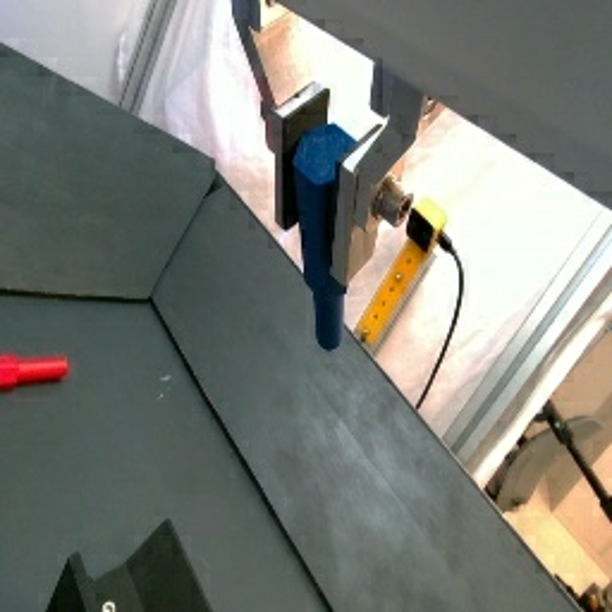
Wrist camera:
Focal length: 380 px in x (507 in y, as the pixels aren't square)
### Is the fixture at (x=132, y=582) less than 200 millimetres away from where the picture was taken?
No.

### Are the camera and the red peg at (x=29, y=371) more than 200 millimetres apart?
Yes.

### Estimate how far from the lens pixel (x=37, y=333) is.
I'd estimate 404 millimetres.

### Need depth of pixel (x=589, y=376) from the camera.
I'd say 1923 millimetres.

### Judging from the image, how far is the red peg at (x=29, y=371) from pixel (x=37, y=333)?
About 67 millimetres.

